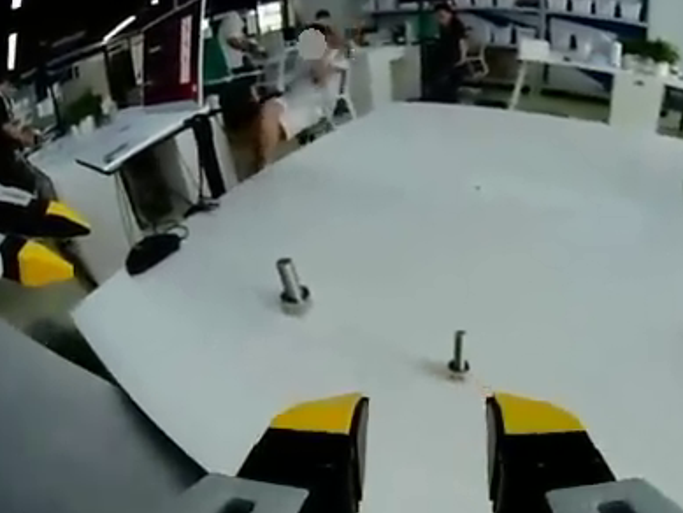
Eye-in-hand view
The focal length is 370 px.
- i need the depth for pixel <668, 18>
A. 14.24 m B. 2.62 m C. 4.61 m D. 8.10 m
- B
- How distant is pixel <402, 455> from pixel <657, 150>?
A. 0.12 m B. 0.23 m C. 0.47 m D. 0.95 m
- D
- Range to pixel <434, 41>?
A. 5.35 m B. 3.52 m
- B
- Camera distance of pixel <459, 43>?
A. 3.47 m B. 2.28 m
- A
